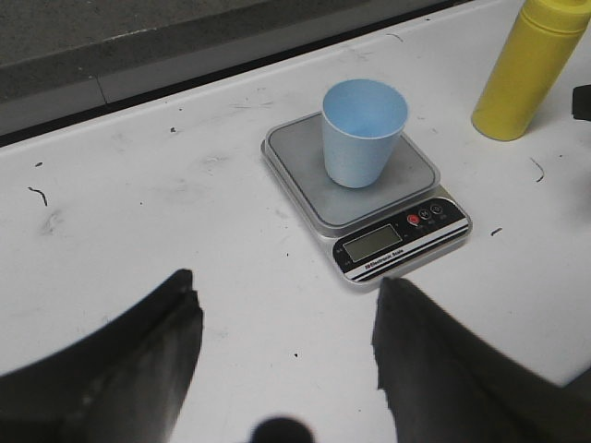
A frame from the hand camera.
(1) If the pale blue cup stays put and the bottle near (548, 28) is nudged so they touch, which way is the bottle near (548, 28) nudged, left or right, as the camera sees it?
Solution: left
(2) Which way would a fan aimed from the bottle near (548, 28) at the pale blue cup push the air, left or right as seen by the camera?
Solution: left
